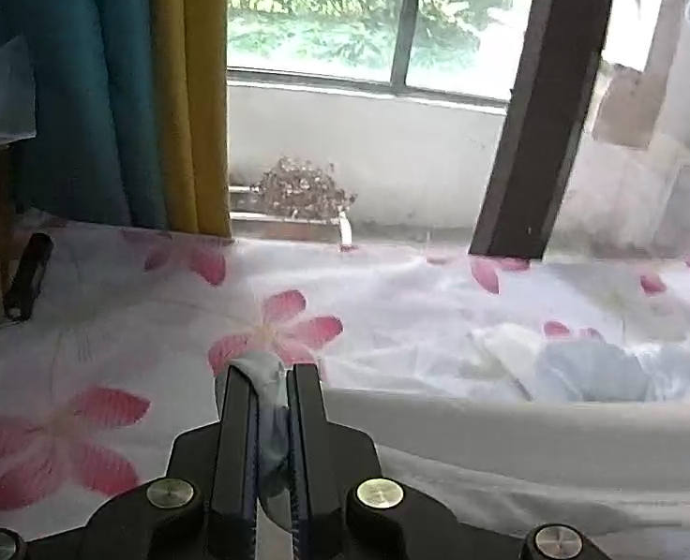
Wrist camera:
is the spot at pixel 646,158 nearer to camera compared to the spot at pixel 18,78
no
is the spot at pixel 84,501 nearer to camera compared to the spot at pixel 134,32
yes
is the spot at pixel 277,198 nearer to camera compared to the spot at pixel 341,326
no
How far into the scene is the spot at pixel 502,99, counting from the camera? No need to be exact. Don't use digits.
eighty-one inches
